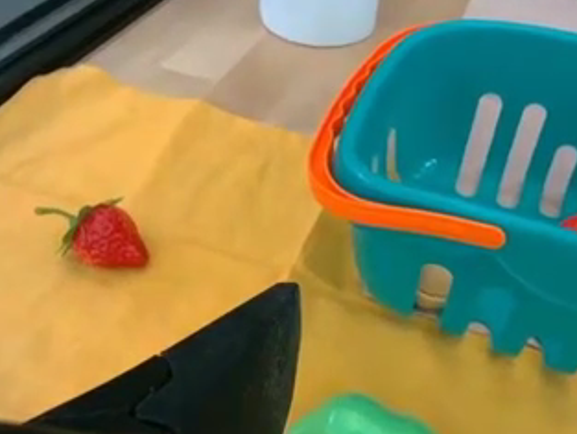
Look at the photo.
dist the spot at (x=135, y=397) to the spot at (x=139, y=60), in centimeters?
Approximately 41.2 centimeters.
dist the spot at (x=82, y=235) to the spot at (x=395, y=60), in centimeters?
Approximately 17.1 centimeters.
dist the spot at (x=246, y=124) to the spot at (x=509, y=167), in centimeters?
Approximately 16.8 centimeters.
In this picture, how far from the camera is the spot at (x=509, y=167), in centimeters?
Approximately 34.3 centimeters.
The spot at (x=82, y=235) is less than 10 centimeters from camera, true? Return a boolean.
False
